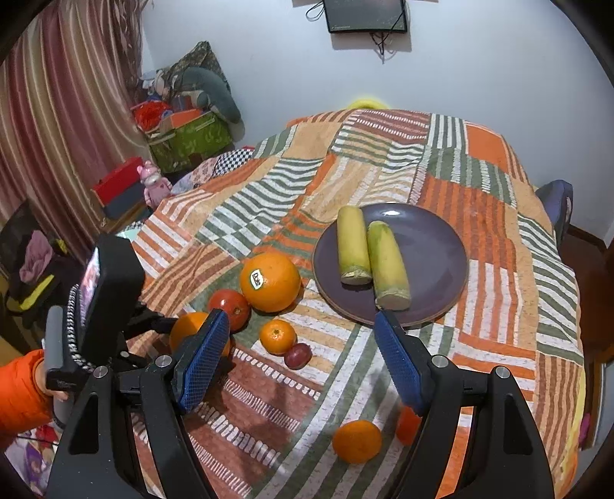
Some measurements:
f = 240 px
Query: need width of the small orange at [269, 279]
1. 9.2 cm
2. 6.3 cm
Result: 2. 6.3 cm
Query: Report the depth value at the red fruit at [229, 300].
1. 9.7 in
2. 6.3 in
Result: 1. 9.7 in
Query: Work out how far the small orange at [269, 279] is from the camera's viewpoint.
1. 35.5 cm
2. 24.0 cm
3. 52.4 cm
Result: 2. 24.0 cm
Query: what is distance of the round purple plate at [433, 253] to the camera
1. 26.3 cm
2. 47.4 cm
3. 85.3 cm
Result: 1. 26.3 cm
